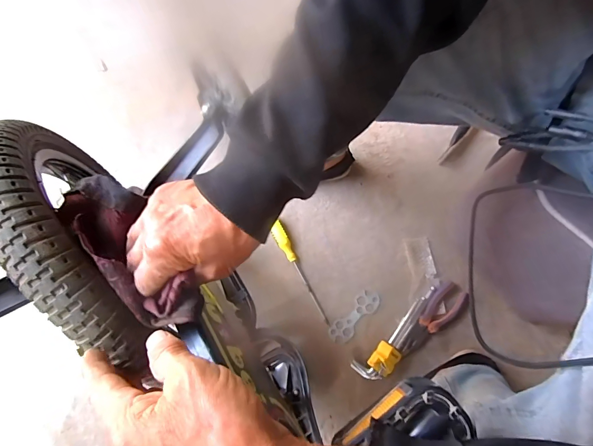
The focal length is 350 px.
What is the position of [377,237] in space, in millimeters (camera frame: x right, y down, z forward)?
(171, 31, 731)

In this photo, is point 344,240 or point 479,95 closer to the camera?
point 479,95

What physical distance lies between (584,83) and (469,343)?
50.9 cm

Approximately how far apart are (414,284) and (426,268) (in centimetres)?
4.2

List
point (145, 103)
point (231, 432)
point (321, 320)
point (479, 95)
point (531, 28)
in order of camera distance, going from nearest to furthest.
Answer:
point (231, 432)
point (531, 28)
point (479, 95)
point (321, 320)
point (145, 103)

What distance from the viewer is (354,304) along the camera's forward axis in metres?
0.698

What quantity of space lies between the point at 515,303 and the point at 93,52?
113.1cm

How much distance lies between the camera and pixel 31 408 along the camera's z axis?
66.4 centimetres

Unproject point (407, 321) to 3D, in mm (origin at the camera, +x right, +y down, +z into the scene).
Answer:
(216, 191, 674)

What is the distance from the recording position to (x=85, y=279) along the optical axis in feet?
0.799

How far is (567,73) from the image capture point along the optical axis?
0.320m

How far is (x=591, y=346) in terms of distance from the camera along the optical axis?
28.7 centimetres

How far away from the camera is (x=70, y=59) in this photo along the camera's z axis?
87.2cm

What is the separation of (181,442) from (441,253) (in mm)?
665

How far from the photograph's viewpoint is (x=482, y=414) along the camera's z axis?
0.302 m

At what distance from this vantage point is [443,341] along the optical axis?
2.200 ft

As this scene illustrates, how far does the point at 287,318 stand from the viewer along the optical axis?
2.267 ft

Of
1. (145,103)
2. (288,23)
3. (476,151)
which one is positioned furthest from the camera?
(288,23)

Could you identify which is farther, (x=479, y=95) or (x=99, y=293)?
(x=479, y=95)

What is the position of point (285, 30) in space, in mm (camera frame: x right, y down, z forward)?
(-32, -565, 1017)

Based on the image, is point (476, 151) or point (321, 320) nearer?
point (321, 320)

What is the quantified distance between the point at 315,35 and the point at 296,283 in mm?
541

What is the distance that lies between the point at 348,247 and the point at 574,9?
1.658ft
